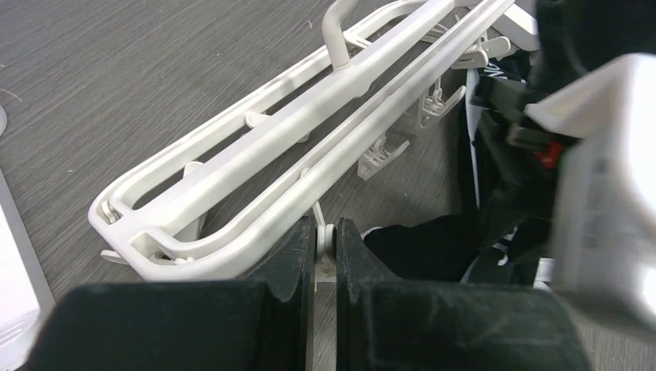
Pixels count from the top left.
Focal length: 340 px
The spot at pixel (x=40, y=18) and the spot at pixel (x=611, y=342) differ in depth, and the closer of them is the spot at pixel (x=611, y=342).
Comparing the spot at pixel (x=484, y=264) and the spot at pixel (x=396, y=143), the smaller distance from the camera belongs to the spot at pixel (x=484, y=264).
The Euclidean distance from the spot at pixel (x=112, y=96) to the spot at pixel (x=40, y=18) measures 0.118 m.
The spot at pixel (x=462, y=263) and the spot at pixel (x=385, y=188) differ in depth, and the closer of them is the spot at pixel (x=462, y=263).
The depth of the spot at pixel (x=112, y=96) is 0.267 m.
